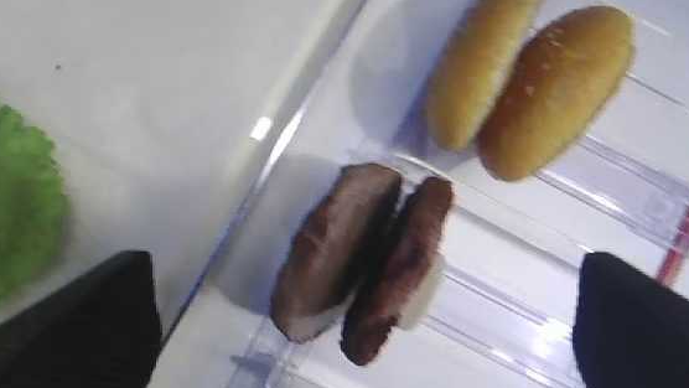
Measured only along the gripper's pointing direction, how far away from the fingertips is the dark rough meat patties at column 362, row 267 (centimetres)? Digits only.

13.4

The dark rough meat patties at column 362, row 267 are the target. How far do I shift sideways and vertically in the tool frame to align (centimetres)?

0.3 left / 8.0 down

